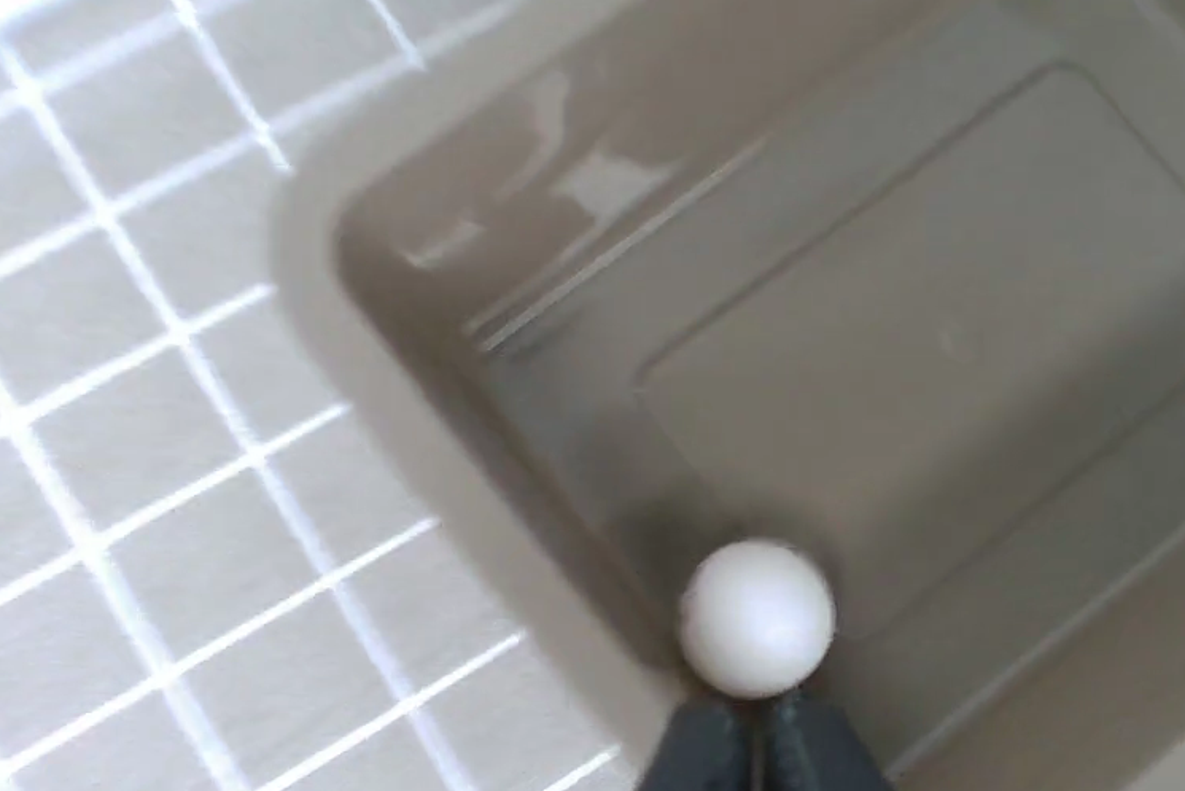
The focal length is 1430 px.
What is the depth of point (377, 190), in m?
0.32
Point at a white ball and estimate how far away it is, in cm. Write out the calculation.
Pixel: (761, 602)
Edge pixels: (757, 540), (757, 697)
Size in pixels = 697 - 540 = 157 px
Physical size ≈ 4.0 cm
Distance = focal length · physical size / size in pixels = 1430 · 4.0 / 157 = 36.4 cm
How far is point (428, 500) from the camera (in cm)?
29.4
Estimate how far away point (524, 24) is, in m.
0.32
